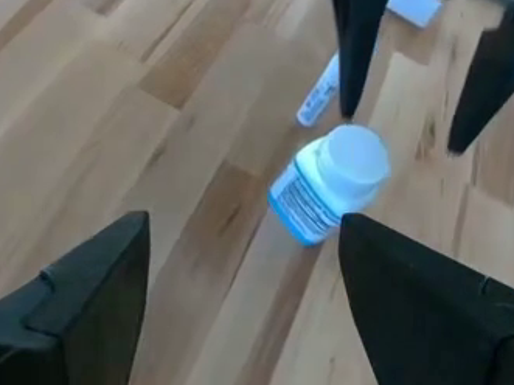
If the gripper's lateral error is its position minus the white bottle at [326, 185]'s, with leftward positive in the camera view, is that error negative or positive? positive
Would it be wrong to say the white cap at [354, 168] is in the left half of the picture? yes
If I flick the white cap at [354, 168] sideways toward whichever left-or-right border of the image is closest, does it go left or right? right
